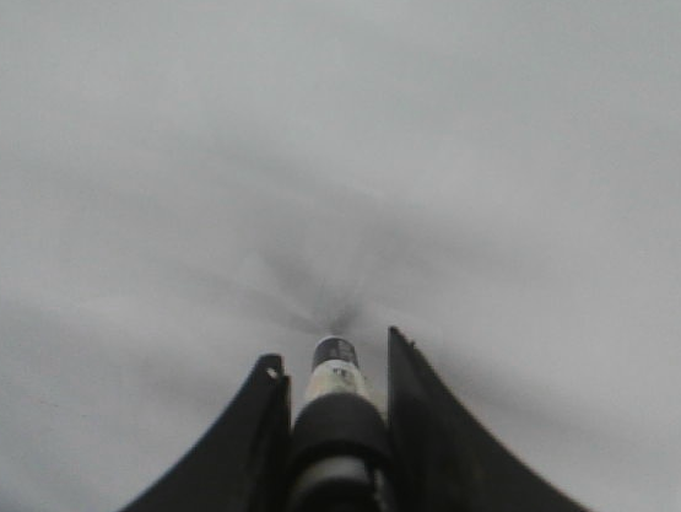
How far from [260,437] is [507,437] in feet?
0.55

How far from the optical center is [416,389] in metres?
0.10

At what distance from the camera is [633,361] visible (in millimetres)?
204

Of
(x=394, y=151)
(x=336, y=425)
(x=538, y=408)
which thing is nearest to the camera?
(x=336, y=425)

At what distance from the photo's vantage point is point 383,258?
0.21m

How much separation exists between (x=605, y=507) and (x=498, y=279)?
0.10 m

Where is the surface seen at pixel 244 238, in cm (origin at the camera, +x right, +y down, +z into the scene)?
(-3.4, -0.6, 21.6)

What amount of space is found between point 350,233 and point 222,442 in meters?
0.13

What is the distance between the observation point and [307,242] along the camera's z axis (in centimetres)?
21.1

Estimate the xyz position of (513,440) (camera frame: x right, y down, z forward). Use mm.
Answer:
(65, 69, 232)

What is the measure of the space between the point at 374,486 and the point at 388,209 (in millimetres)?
137

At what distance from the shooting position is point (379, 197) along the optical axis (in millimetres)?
201

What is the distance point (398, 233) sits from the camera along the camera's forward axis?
20.5 centimetres

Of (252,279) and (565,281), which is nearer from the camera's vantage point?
(565,281)

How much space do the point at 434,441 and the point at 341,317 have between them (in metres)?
0.14

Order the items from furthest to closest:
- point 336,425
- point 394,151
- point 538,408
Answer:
point 538,408
point 394,151
point 336,425

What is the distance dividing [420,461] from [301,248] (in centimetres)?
13.7

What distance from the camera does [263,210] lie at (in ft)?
0.69

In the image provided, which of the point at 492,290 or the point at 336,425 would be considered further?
the point at 492,290

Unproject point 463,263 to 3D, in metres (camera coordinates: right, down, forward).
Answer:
(0.041, 0.002, 0.204)

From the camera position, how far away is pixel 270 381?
0.344 ft

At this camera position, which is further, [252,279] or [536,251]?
[252,279]

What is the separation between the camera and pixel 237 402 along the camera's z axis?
0.10m
